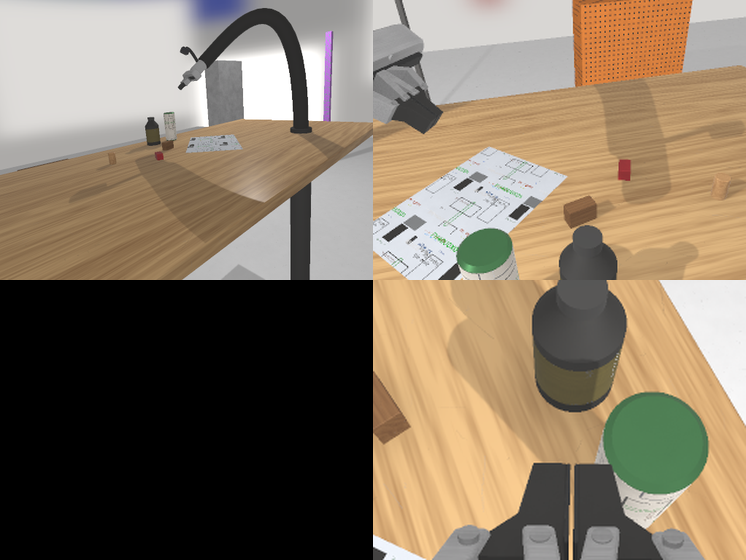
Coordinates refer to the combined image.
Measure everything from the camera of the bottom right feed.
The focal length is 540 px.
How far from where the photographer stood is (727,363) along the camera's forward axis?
135.0cm

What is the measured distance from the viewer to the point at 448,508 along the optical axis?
38.9 centimetres

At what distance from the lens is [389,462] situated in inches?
15.71

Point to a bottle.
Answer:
(577,341)

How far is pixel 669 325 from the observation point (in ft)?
1.445

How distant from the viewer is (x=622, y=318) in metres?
0.338

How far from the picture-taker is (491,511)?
1.274ft

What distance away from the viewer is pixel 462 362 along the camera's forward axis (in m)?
0.427

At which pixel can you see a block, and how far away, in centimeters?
(375, 404), 38.0 centimeters

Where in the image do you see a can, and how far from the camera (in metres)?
(653, 452), 0.264 metres
